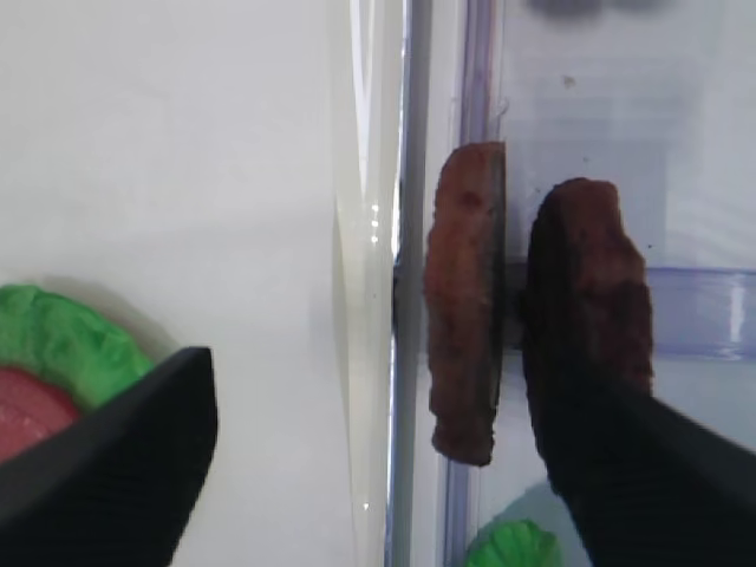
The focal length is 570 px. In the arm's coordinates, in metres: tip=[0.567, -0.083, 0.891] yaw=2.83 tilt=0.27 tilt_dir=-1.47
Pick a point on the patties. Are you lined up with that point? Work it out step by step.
Patties: pixel (467, 332)
Spot straight below the gripper: (406, 294)
Offset right in the picture: about 0.019 m
Offset up in the picture: about 0.008 m (as if seen from straight overhead; perspective puts the point's pixel below the landing spot)
Picture right, in the arm's axes = (cos(yaw), sin(yaw)) = (cos(2.83), sin(2.83)) = (-0.952, 0.307)
Picture up, in the arm's axes = (-sin(yaw), cos(yaw)) = (-0.307, -0.952)
Move = offset right * picture right + offset up * picture up = 0.019 * (-0.952, 0.307) + 0.008 * (-0.307, -0.952) = (-0.021, -0.002) m
Goal = tip + move = (0.567, -0.083) + (-0.021, -0.002) = (0.546, -0.085) m
Distance to move = sqrt((-0.021)^2 + (-0.002)^2) = 0.021 m
Lined up (within 0.02 m)? 0.021 >= 0.02, so no
